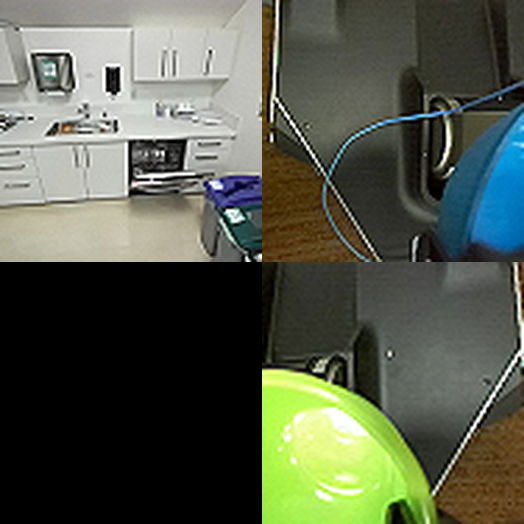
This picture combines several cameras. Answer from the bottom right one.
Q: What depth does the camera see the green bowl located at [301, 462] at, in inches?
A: About 6.5 inches
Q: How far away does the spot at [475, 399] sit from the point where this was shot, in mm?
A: About 392 millimeters
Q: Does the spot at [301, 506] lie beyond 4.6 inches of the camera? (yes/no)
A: Yes
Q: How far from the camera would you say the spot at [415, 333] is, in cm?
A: About 41.9 centimeters
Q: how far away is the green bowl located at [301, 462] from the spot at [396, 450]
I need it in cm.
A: About 7.8 centimeters
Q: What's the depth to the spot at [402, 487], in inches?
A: About 5.3 inches
